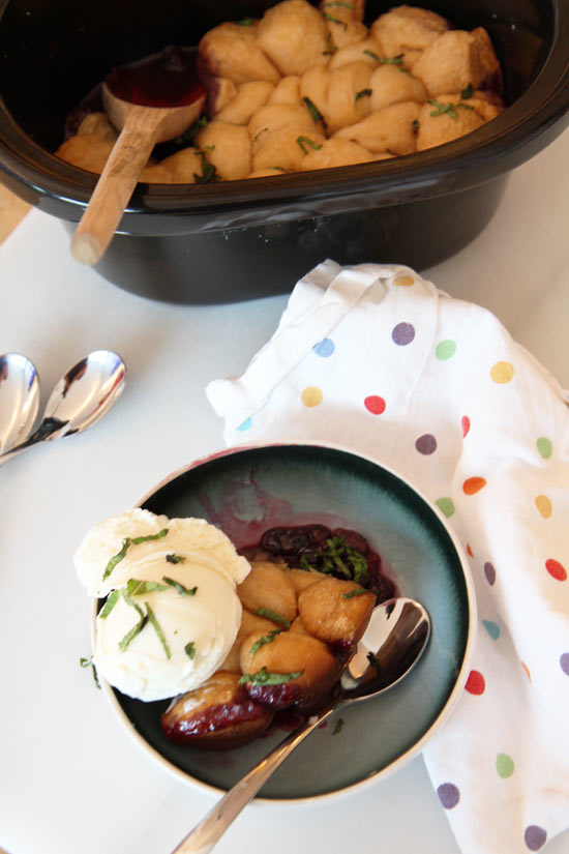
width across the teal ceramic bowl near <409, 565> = 17.5 centimetres
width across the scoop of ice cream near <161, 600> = 6.4 centimetres
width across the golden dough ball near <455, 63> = 5.0 centimetres
